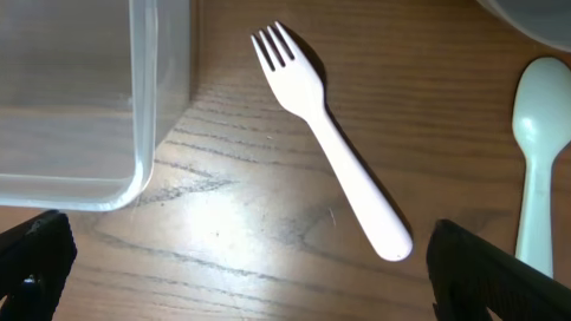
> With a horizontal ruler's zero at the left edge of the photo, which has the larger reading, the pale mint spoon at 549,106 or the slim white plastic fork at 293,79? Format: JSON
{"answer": "the pale mint spoon"}
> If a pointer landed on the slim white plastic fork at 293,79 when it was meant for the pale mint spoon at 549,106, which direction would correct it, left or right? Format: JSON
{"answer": "right"}
